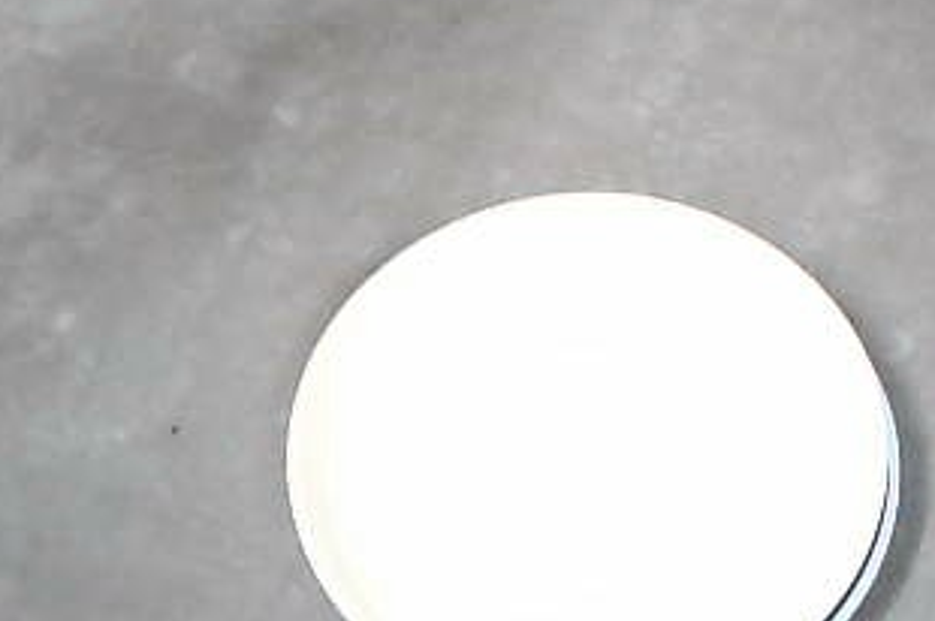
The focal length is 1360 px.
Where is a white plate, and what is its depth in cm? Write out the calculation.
Pixel: (586, 459)
Endpoints: (285, 467), (900, 467)
Size in pixels = 900 - 285 = 615 px
Real size ≈ 21.5 cm
Distance = focal length * real size / size in pixels = 1360 * 21.5 / 615 = 47.5 cm
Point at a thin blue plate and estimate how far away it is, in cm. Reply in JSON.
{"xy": [870, 574], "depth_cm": 44.5}
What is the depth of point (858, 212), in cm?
53.5
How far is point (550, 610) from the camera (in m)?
0.457
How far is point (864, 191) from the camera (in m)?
0.541
